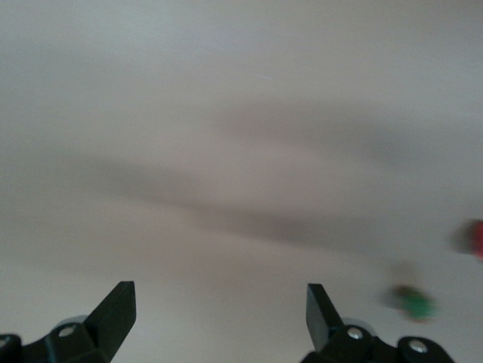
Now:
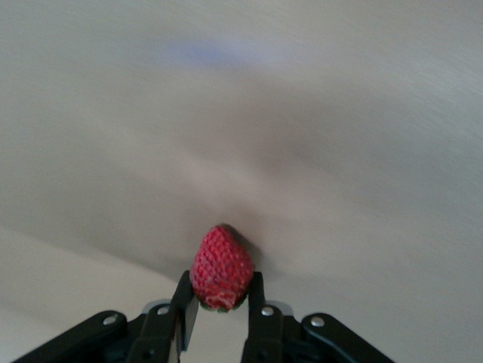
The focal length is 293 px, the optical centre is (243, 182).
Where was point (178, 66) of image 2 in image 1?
[444, 136]
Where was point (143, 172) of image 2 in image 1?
[417, 191]
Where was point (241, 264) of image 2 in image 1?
out of view
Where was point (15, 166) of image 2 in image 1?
[340, 205]
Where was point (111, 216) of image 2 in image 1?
[393, 221]
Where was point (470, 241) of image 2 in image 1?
out of view
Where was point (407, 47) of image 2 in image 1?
out of view
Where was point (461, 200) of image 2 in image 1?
out of view
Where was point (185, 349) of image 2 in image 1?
on the gripper
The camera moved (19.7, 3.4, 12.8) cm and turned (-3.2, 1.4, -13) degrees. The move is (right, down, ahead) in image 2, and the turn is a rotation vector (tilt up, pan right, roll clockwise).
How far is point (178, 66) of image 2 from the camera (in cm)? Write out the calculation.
Same point in image 1: (444, 136)
Lens distortion: small
Without the rotation = (444, 136) rotated by (3.2, -1.4, 13) degrees = (442, 165)
Disparity in x = 442 - 178 = 264 px
Pixels from centre = 442 - 243 = 199 px
Depth = (focal length × move right - pixels from centre × move ahead) / disparity = (293 × 19.7 - 199 × 12.8) / 264 = (5772.1 - 2547.2) / 264 = 3224.9 / 264 = 12.2 cm
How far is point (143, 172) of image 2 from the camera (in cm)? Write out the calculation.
Same point in image 1: (417, 191)
Lens distortion: small
Without the rotation = (417, 191) rotated by (3.2, -1.4, 13) degrees = (402, 212)
Disparity in x = 402 - 143 = 259 px
Pixels from centre = 402 - 243 = 159 px
Depth = (focal length × move right - pixels from centre × move ahead) / disparity = (293 × 19.7 - 159 × 12.8) / 259 = (5772.1 - 2035.2) / 259 = 3736.9 / 259 = 14.4 cm
